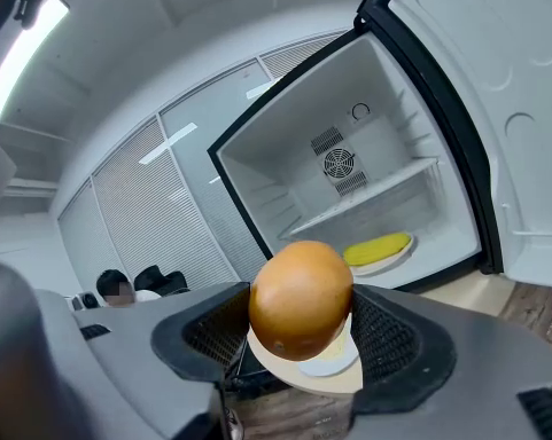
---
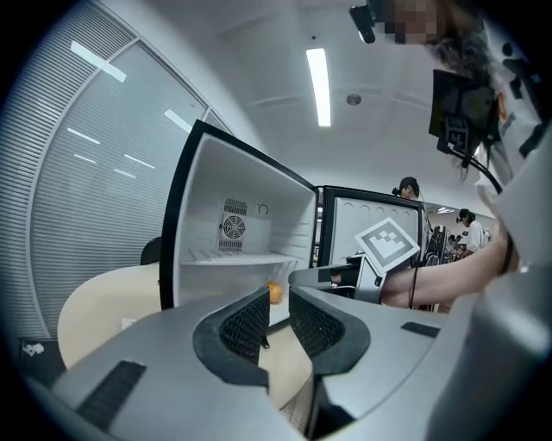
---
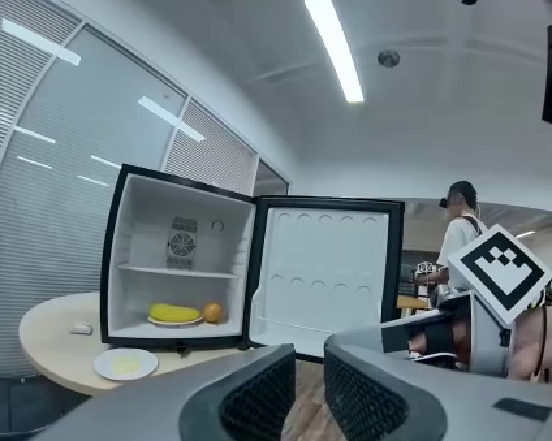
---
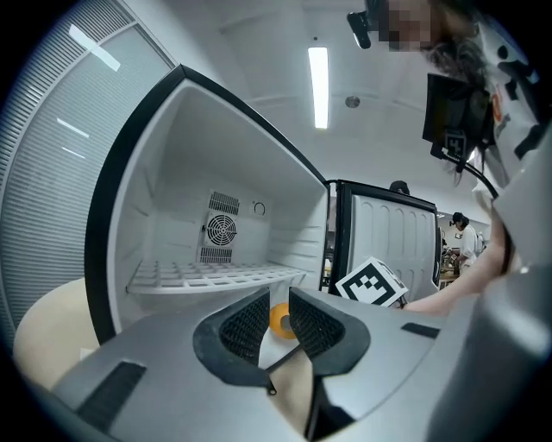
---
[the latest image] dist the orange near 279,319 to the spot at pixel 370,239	291 mm
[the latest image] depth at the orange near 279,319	213 mm
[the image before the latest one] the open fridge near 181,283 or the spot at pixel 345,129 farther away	the spot at pixel 345,129
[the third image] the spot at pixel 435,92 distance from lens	1914 mm
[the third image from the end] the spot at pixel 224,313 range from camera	63 mm
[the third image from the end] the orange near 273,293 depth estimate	391 mm
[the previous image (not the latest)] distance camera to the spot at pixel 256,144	2543 mm
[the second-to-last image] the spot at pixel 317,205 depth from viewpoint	531 mm
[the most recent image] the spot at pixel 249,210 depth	402 mm
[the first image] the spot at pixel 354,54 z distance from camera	192 mm
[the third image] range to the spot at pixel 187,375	65 mm
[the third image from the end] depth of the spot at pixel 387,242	139 mm
